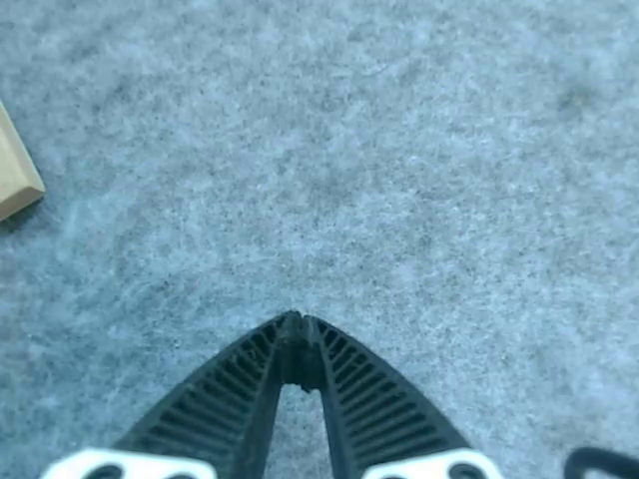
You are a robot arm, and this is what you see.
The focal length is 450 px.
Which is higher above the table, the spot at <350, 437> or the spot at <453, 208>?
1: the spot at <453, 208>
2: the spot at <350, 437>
2
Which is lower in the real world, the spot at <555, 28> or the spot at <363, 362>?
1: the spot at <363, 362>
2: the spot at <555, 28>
2
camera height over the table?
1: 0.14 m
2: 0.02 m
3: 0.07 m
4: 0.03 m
1
